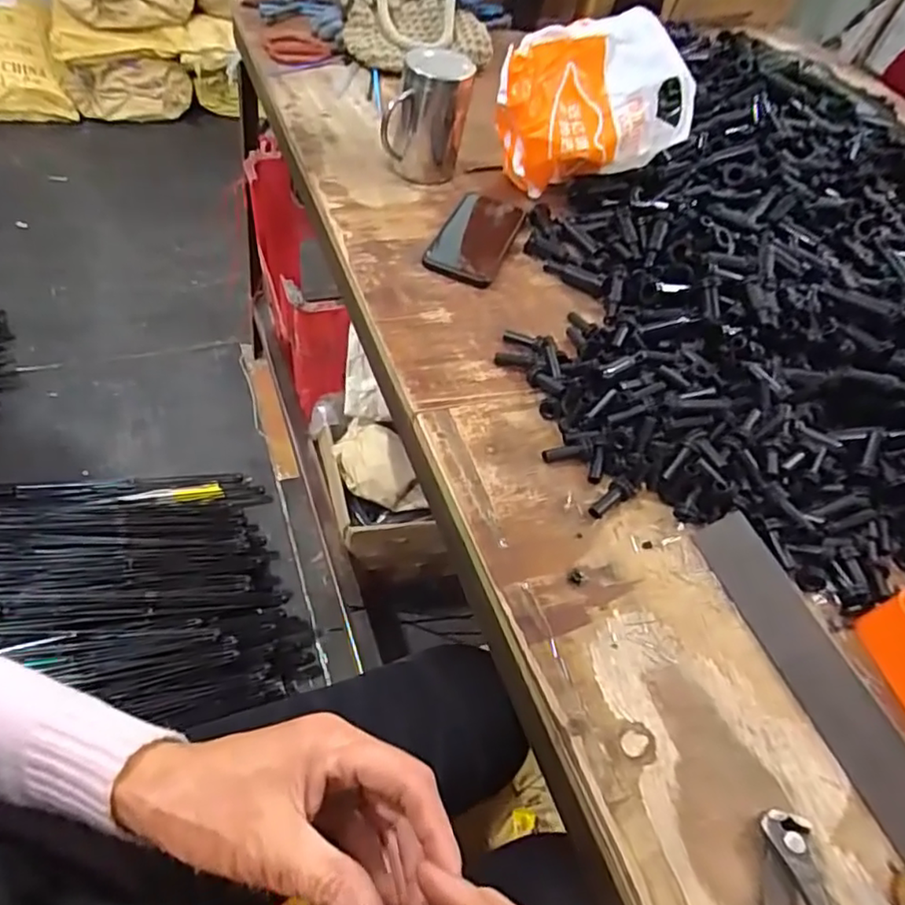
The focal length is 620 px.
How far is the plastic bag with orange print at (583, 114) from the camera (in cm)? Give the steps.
Edge pixels: (496, 131), (692, 74)
Physical size ≈ 22.7 cm
Size in the image = √((692 - 496)² + (131 - 74)²) = 204 px
Distance from the camera = focal length · physical size / size in the image = 620 · 22.7 / 204 = 69.0 cm
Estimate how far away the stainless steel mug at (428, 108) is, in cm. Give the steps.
Edge pixels: (441, 47), (411, 183)
Physical size ≈ 15.7 cm
Size in the image = √((441 - 411)² + (183 - 47)²) = 139 px
Distance from the camera = focal length · physical size / size in the image = 620 · 15.7 / 139 = 70.0 cm
